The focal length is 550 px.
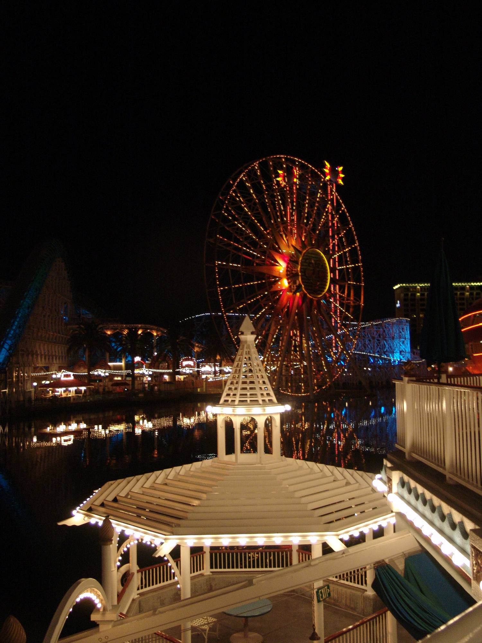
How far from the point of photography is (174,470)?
405 inches

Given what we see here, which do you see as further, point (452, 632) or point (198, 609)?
point (198, 609)

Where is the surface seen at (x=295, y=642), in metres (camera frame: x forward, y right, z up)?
(8.83, 0.88, -5.17)

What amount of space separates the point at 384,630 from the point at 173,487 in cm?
387

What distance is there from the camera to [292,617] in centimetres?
977

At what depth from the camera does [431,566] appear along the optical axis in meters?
6.11

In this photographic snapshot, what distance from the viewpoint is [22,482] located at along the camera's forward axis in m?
26.7

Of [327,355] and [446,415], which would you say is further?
[327,355]

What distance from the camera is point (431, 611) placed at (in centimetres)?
561

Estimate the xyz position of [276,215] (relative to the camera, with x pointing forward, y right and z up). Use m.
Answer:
(18.31, 1.19, 3.55)

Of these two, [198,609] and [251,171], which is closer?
[198,609]

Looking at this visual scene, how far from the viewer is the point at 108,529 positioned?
8.11 meters

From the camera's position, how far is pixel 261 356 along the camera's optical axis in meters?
17.9

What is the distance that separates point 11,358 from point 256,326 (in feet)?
138

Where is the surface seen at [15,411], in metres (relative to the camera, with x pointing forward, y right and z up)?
(46.50, -19.15, -7.65)

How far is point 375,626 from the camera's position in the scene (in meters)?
8.13

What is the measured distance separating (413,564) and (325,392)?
3735 cm

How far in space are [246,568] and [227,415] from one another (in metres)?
3.70

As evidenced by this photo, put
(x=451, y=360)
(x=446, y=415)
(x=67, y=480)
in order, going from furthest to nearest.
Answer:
(x=67, y=480), (x=451, y=360), (x=446, y=415)

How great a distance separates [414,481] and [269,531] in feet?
7.57

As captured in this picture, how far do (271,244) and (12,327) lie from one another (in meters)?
44.5

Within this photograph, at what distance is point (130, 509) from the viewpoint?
8953 millimetres

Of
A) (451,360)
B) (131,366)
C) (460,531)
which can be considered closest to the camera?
(460,531)
